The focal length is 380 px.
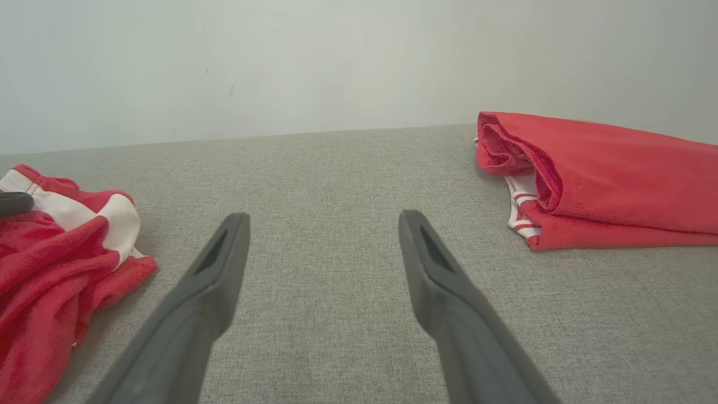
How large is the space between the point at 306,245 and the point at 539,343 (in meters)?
0.131

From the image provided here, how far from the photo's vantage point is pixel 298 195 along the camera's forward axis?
0.866ft

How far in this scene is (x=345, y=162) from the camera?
0.984 feet

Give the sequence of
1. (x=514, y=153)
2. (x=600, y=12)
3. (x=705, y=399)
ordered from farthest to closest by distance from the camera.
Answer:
(x=600, y=12) > (x=514, y=153) > (x=705, y=399)

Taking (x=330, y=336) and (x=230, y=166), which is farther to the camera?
(x=230, y=166)

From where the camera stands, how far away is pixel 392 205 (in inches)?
10.30

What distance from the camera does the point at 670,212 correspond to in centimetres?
22.7

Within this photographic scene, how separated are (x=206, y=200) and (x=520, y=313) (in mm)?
212

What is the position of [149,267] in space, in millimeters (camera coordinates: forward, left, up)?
(206, 118, -37)

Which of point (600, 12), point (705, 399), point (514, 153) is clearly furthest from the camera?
point (600, 12)

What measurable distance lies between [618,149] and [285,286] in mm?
230

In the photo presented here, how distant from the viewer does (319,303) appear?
0.198 metres

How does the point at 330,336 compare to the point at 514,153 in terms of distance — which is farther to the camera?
the point at 514,153

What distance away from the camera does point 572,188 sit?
8.80 inches

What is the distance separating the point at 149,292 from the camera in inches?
7.83

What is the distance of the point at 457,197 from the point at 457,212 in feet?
0.058

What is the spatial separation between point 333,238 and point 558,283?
12.9 centimetres

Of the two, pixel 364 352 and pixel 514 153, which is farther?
pixel 514 153

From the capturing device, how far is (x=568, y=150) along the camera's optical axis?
0.245 metres

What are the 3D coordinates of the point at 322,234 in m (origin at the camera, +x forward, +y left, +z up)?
(0.234, 0.023, -0.021)

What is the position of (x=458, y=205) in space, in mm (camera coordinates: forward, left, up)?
(264, -68, -3)

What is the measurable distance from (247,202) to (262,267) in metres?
0.065

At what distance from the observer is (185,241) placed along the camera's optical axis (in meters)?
0.231
